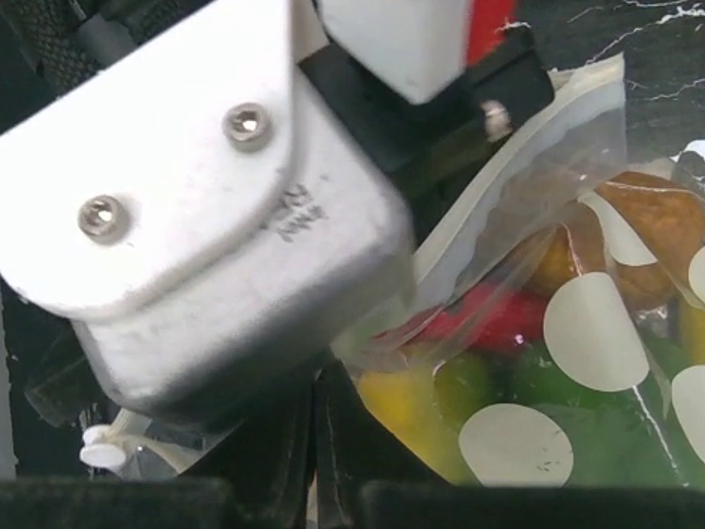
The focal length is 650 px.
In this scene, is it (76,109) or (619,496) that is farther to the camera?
(76,109)

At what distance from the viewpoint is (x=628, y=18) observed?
0.880ft

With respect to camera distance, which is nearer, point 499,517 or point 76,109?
point 499,517

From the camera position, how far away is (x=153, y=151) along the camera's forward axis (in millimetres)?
80

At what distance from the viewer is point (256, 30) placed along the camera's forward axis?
82 mm

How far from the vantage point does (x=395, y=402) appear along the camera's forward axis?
158 millimetres

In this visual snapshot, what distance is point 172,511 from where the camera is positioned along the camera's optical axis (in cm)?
3.3

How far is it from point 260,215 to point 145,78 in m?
0.03

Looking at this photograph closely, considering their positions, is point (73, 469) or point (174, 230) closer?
point (174, 230)

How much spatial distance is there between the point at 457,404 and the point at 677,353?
0.06 metres

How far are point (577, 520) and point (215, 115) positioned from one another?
0.06 metres

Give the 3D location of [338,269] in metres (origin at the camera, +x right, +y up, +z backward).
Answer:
(-0.002, -0.001, -0.075)

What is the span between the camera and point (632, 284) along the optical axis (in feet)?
0.56

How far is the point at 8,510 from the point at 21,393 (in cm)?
37.6

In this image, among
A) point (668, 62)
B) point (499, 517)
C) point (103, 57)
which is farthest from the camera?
point (668, 62)

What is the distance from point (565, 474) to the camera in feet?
0.53

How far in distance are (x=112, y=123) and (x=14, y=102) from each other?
322 mm

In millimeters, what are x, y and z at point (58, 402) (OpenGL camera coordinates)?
(-60, -28, -129)

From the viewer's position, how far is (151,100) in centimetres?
8.2

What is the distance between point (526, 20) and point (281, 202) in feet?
0.78

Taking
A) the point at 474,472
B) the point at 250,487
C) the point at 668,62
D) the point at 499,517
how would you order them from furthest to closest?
the point at 668,62
the point at 474,472
the point at 250,487
the point at 499,517

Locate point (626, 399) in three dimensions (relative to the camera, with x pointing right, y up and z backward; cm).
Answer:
(6.7, -3.3, -16.0)

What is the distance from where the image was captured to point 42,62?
14.8cm
